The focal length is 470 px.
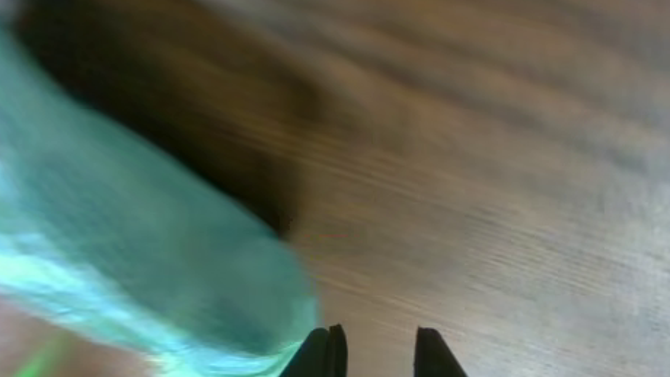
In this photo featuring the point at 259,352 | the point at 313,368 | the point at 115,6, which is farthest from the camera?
the point at 259,352

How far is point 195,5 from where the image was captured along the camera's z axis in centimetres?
10.5

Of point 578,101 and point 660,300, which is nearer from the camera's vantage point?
point 578,101

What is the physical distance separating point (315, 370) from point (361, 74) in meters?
0.06

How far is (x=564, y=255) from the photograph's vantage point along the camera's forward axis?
116mm

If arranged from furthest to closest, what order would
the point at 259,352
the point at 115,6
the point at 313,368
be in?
1. the point at 259,352
2. the point at 115,6
3. the point at 313,368

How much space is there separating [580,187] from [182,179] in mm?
100

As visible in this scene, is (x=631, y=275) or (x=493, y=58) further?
(x=631, y=275)

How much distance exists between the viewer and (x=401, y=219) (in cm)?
12.4

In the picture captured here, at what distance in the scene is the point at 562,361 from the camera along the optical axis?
0.459ft

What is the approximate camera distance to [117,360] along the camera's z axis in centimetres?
22.2

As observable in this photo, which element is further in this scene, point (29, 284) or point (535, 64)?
point (29, 284)

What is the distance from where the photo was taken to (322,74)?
0.11 m

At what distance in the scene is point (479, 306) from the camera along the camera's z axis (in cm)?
13.5

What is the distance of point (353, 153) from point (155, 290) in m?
0.06

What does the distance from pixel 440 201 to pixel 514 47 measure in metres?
0.04

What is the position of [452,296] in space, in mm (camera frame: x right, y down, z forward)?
(34, 31, 136)

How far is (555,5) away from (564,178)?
0.128ft

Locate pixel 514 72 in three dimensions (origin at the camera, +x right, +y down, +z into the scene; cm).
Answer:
(3.7, -2.4, 9.3)

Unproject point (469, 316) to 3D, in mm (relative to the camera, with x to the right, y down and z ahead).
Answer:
(41, 38, 139)

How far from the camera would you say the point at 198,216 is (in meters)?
0.13

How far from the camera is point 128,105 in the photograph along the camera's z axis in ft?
0.42

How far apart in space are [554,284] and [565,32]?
6.8cm
